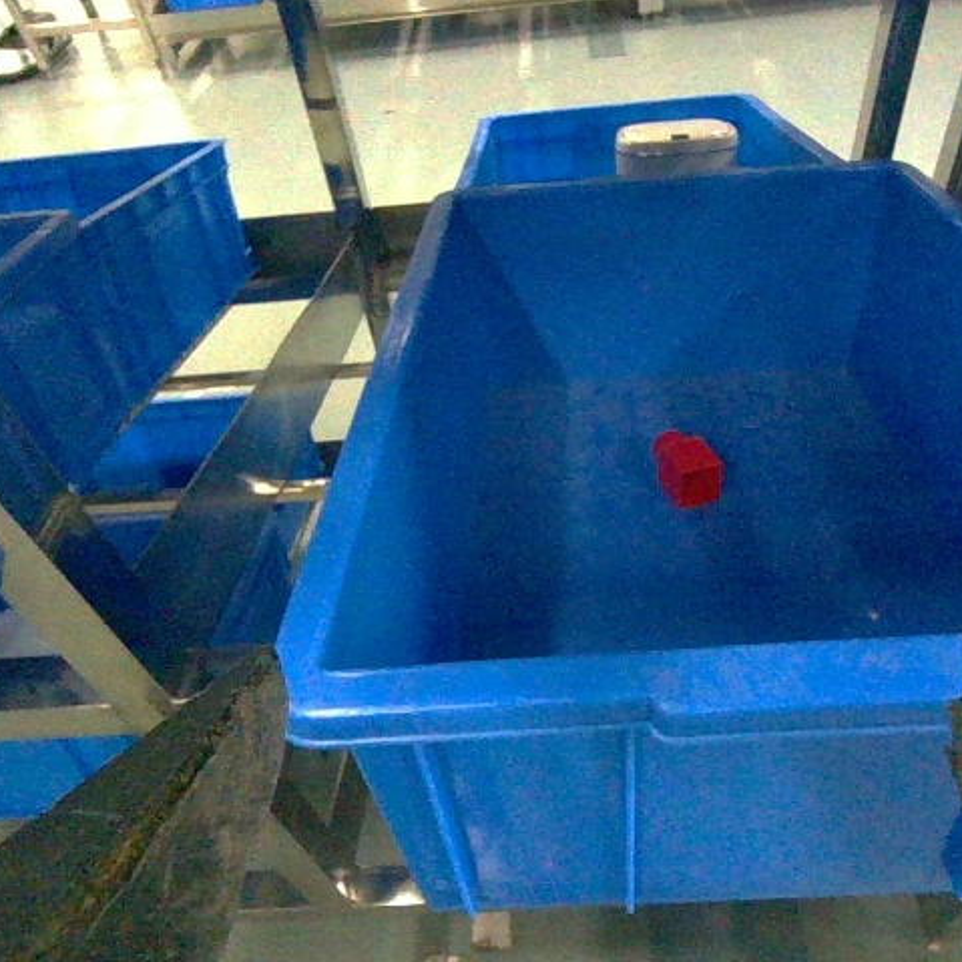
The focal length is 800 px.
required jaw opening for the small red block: 4.8 centimetres
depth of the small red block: 54.8 centimetres
